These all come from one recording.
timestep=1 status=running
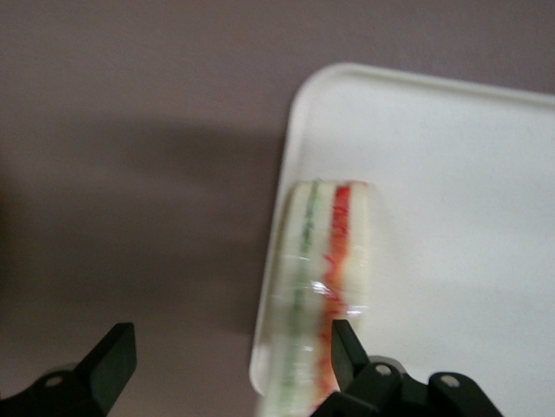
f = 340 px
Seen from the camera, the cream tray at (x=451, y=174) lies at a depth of 22.7 cm.
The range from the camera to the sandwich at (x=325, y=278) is 19.1 cm.
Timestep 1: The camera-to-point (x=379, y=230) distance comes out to 24.3 cm.
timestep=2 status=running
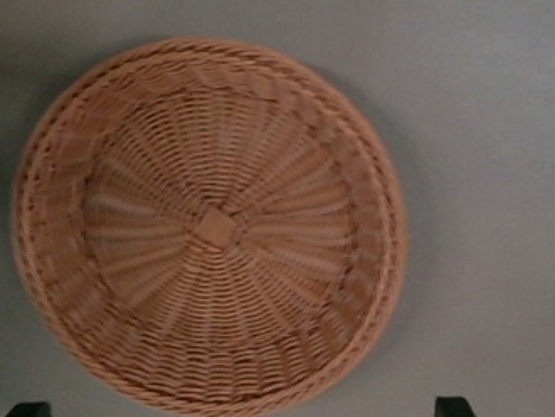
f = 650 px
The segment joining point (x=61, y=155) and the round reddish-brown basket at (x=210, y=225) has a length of 12.3 cm.
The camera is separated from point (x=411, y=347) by 54.8 cm.
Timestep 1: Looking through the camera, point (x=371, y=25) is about 20.8 cm away.
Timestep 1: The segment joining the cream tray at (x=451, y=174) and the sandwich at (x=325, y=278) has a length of 11.6 cm.
